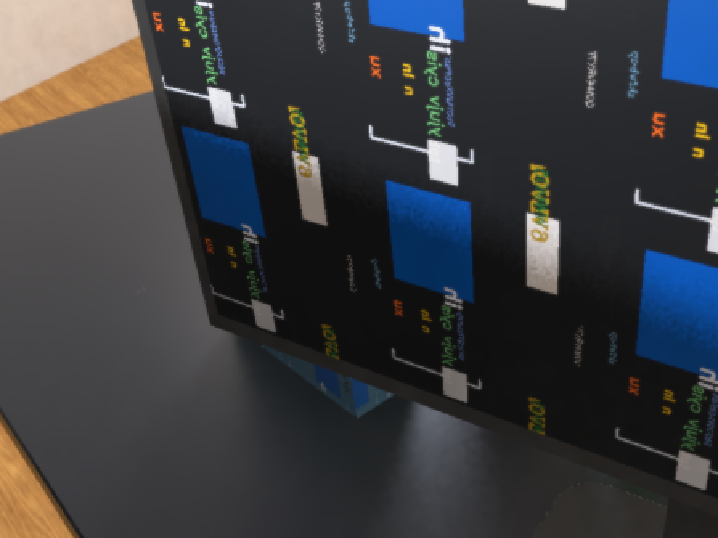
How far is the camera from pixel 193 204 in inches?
19.57

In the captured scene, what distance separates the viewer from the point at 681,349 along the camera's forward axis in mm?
355

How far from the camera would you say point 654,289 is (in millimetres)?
349

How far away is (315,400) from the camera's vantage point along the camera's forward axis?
657 mm

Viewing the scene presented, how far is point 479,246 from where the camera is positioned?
1.289ft

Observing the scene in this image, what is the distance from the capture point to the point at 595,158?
0.337m

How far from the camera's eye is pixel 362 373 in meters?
0.487

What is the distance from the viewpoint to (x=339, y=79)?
0.393 meters

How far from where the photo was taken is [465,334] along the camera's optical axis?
426mm

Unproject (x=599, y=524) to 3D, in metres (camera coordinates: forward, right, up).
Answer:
(0.523, 0.138, -0.148)
